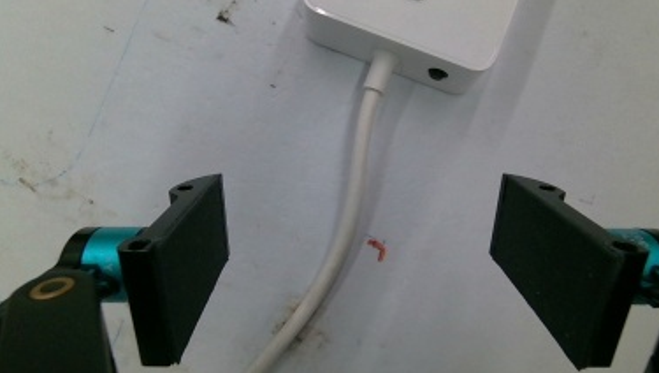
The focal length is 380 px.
(1) From where this photo was taken, how far away is the surface at x=185, y=64? (in inches)
Solution: 7.4
(2) What's the z-distance of the surface at x=649, y=16 from the camera? (in inches)
Solution: 7.5
(3) From this vantage point, how far off is the surface at x=167, y=101? (in inches)
Solution: 7.4
(4) Which has more distance from the camera: the surface at x=461, y=370 or the surface at x=199, y=284?
Solution: surface at x=461, y=370
